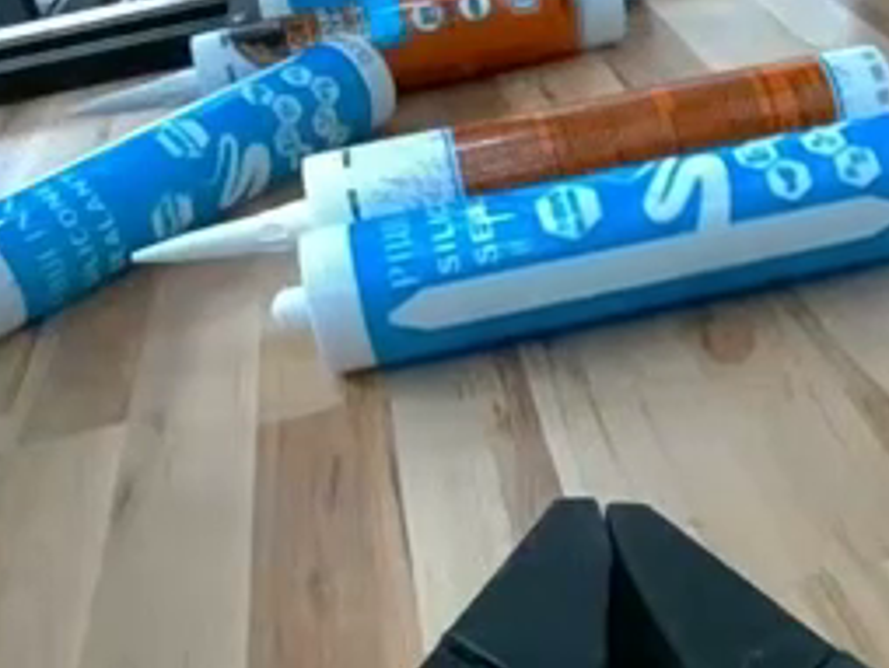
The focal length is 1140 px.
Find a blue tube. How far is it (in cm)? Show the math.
Location: (446, 281)
Edges: (609, 173), (638, 314)
Span in pixels = √((638 - 609)² + (314 - 173)²) = 144 px
True span ≈ 4.6 cm
Distance from the camera = focal length · true span / span in pixels = 1140 · 4.6 / 144 = 36.4 cm
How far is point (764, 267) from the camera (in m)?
0.365
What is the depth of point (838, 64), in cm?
41.5
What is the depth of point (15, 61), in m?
0.698
